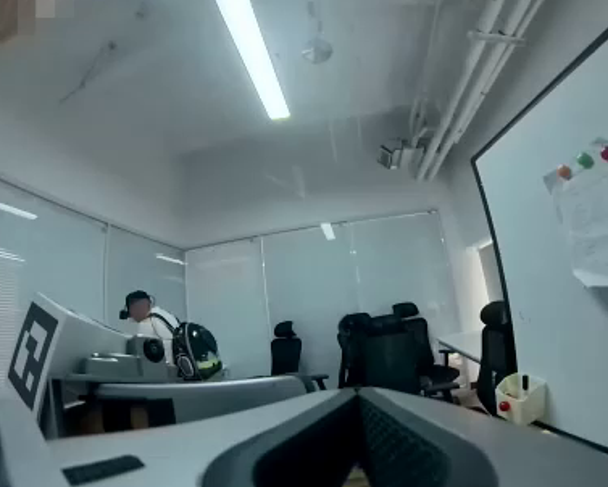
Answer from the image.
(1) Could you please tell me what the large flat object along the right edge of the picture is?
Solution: It is a whiteboard with a dark frame.
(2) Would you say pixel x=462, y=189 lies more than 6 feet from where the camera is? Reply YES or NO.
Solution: YES
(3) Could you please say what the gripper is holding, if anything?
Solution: Nothing that can be seen.
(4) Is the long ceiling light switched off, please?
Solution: No, it is lit.
